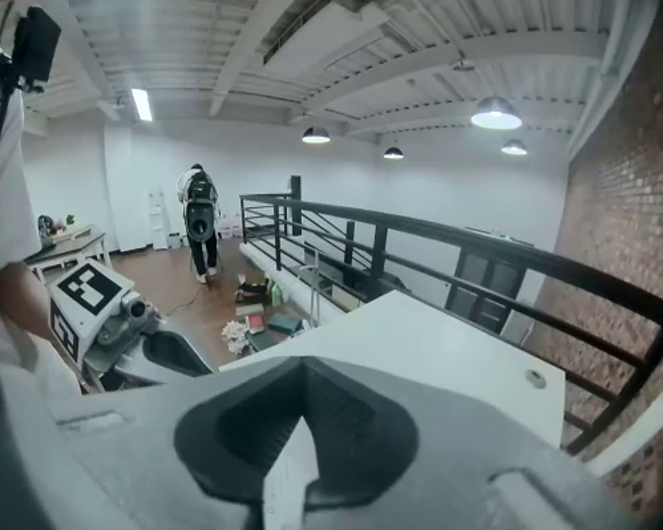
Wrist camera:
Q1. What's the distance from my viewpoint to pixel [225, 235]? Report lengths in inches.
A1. 152.7

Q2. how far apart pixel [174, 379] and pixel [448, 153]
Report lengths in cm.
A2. 612.1

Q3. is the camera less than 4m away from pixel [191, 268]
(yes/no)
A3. yes

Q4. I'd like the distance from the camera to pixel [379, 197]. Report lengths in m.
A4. 6.256

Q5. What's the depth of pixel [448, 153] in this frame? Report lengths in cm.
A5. 445.1

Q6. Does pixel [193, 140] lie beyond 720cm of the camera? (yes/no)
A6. no

